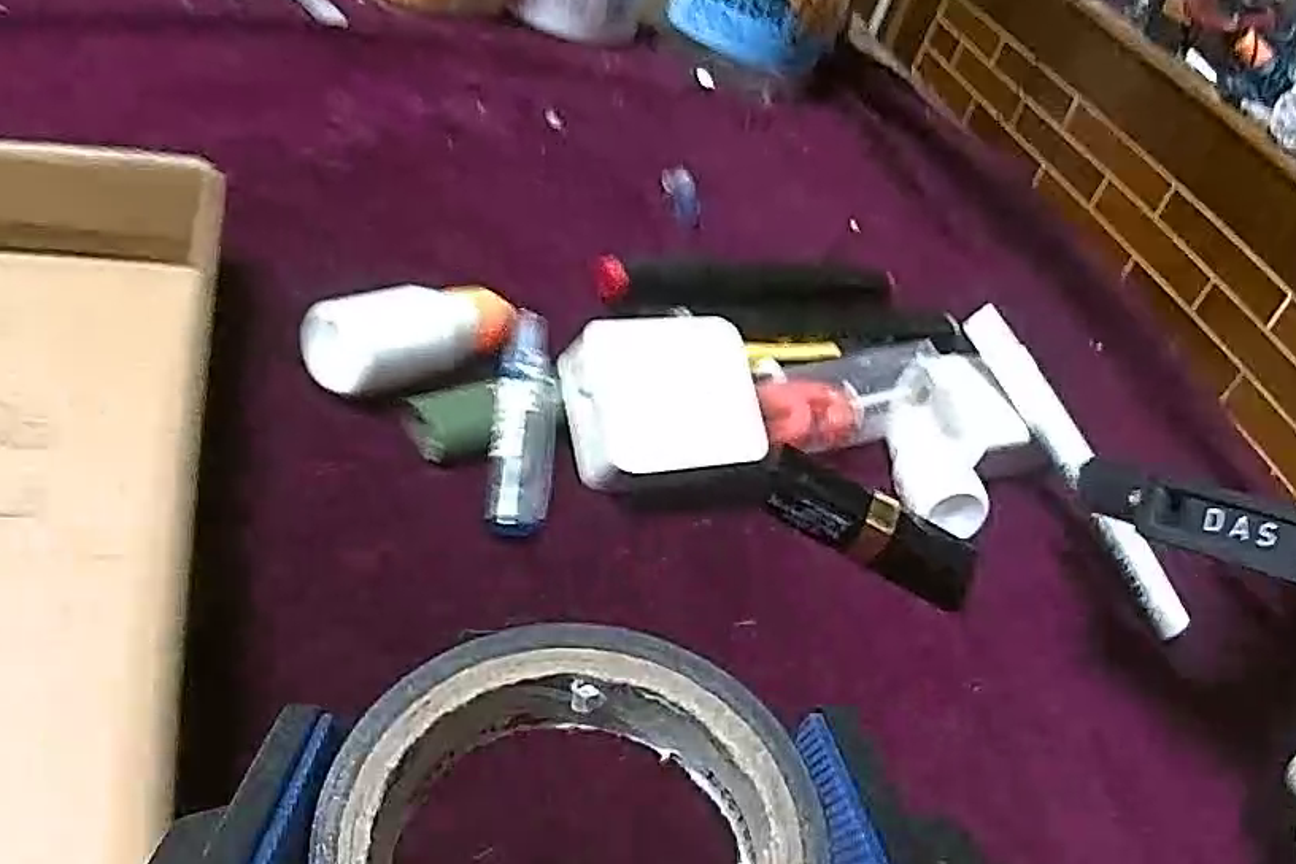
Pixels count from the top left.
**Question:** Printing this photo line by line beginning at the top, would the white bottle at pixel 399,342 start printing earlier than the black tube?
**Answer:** Yes

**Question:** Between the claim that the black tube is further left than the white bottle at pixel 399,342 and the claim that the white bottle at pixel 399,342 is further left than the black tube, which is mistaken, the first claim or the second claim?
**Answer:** The first claim

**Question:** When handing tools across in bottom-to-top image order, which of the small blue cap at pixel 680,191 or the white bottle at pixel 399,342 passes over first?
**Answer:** The white bottle

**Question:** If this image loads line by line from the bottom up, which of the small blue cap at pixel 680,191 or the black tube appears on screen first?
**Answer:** The black tube

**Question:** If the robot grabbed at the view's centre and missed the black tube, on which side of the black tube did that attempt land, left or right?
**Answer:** Left

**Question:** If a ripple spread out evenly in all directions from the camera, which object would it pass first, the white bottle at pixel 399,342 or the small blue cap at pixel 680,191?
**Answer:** The white bottle

